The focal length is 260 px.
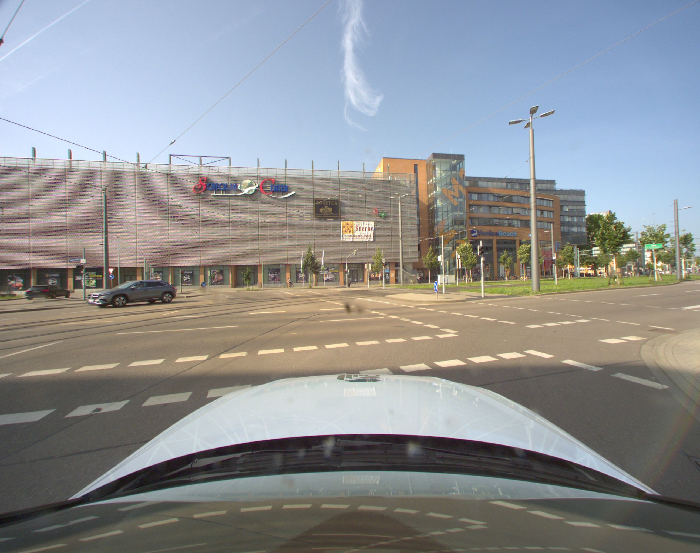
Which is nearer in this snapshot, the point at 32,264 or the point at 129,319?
the point at 129,319

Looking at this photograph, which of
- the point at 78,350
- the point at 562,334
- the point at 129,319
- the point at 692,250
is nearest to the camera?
the point at 78,350

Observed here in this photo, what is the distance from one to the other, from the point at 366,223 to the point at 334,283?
14.0 m

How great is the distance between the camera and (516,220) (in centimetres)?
6879

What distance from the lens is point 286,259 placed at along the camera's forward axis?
5162 cm

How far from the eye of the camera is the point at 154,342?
19.9 ft

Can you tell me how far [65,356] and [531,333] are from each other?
10.2 meters

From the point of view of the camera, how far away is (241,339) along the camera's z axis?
243 inches

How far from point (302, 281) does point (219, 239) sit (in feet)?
56.7

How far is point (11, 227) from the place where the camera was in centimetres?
4504

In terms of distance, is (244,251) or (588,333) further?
(244,251)

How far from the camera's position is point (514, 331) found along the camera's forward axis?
6.75m

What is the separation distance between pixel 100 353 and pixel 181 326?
2.91m

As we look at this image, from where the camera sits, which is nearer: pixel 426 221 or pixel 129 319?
pixel 129 319

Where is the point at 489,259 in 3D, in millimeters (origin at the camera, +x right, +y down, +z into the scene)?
(33970, -3966, 65985)

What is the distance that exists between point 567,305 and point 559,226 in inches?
3202

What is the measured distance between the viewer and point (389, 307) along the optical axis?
40.3ft

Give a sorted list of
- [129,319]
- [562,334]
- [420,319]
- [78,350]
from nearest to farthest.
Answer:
[78,350] → [562,334] → [420,319] → [129,319]

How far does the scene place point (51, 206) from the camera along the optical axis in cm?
4631

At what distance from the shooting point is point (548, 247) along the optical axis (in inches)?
2857

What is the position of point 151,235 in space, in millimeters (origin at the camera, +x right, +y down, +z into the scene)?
(-37135, -7081, 47710)

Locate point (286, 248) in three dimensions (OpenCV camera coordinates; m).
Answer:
(-13.59, -5.09, 51.68)

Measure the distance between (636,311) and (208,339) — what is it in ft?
46.1
